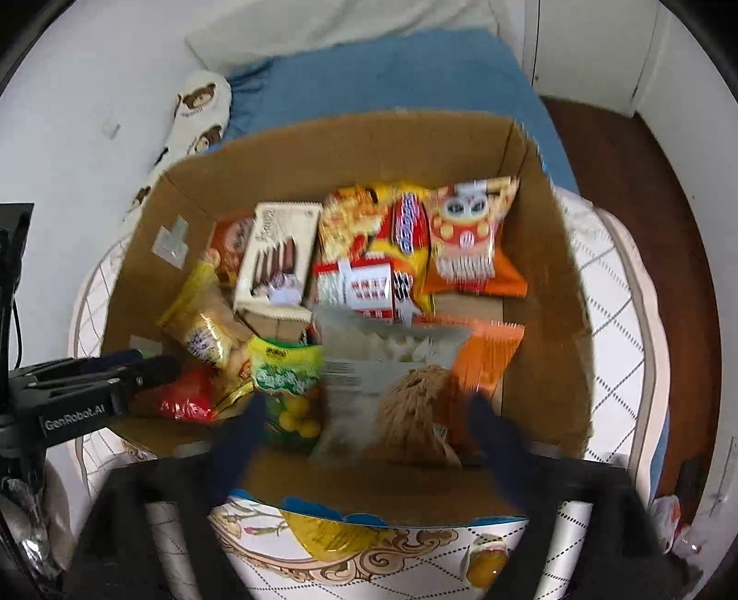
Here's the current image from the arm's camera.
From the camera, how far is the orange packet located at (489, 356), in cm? About 18.4cm
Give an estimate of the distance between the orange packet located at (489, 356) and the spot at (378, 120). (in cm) About 19.0cm
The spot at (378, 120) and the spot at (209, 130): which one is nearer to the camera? The spot at (378, 120)
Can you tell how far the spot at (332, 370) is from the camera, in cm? About 19.9cm
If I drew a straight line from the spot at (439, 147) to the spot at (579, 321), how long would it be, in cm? About 16.3cm
